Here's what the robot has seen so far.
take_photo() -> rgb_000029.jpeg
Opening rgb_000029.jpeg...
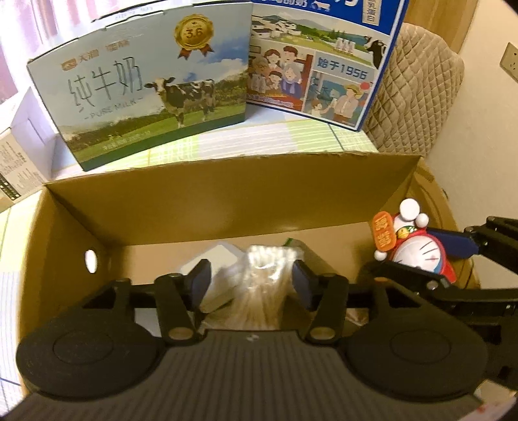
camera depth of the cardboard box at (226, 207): 210mm.
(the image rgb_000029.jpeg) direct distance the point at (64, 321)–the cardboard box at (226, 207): 167mm.
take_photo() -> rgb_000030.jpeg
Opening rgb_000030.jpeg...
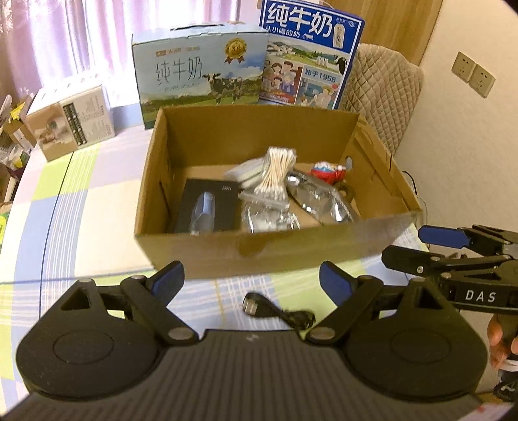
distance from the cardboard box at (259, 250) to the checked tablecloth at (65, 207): 360mm.
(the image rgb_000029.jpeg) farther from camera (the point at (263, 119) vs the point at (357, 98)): The point at (263, 119).
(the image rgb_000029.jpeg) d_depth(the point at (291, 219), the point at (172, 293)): 162mm.
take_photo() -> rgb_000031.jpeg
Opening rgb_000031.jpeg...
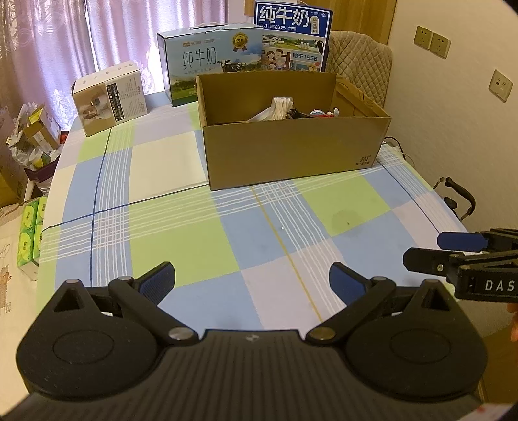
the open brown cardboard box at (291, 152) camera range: 379mm.
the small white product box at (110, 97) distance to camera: 476mm.
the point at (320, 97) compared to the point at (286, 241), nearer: The point at (286, 241).
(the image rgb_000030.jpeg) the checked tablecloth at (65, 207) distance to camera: 339mm.
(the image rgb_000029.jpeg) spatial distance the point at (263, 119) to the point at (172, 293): 346mm.
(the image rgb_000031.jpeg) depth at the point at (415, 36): 641mm.
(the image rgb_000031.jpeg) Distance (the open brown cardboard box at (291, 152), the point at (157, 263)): 266mm.
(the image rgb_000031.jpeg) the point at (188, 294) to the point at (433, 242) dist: 419mm.
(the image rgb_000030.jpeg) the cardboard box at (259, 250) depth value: 245mm.
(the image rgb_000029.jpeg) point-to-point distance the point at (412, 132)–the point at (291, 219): 567mm.
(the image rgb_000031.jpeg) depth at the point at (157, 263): 316mm.
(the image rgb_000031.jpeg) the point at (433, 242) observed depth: 345mm.
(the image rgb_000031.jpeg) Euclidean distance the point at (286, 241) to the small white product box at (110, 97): 527mm.
